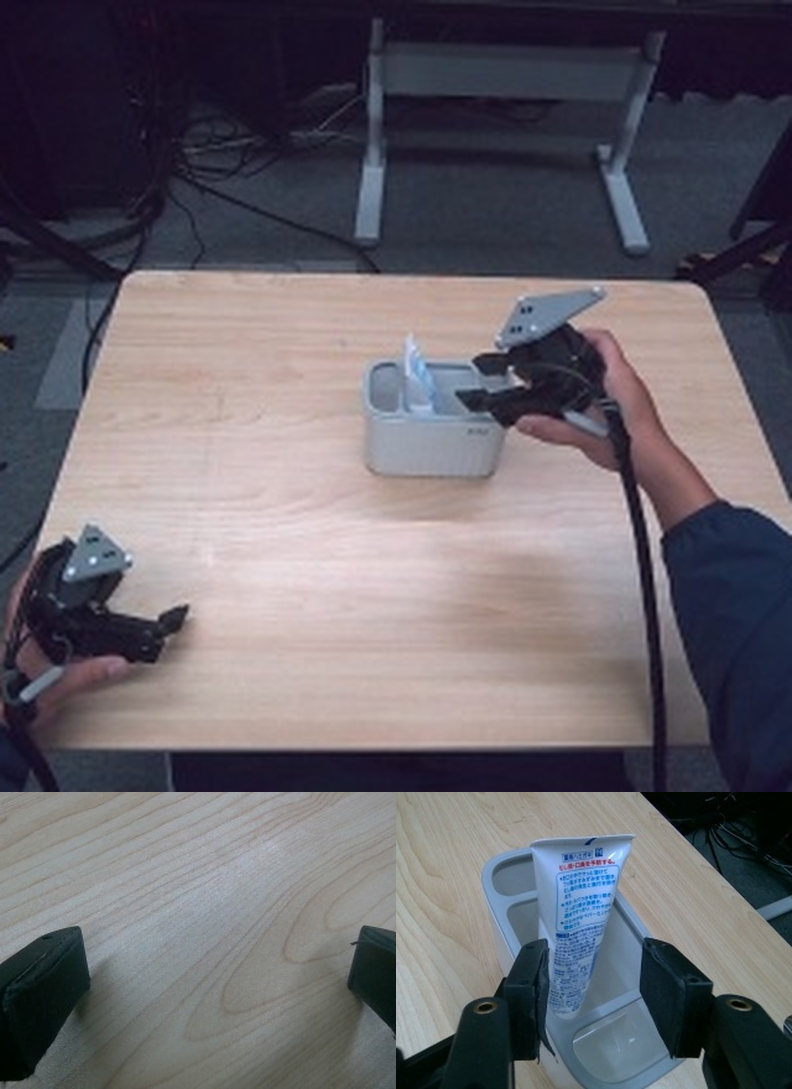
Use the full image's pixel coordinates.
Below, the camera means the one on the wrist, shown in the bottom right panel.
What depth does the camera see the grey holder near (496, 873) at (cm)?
15.8cm
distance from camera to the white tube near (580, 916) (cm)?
14.6cm
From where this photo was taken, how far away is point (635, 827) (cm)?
39.5cm
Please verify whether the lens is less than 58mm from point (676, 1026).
No
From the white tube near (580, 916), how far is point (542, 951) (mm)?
57mm
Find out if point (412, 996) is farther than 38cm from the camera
No
